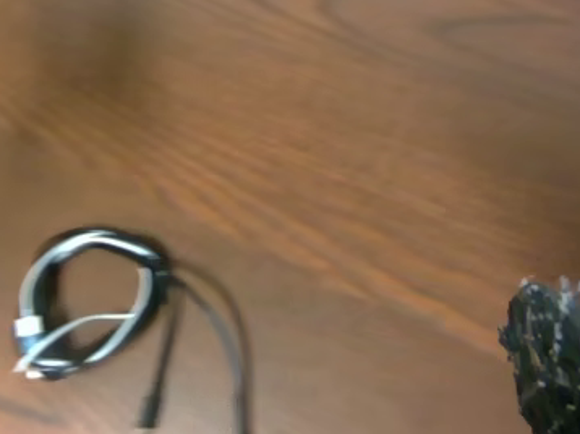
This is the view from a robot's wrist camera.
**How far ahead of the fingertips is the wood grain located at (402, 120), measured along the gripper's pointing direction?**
331 mm

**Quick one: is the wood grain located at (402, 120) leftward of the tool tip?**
No

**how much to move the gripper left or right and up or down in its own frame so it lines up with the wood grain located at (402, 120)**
136 mm right, 83 mm down

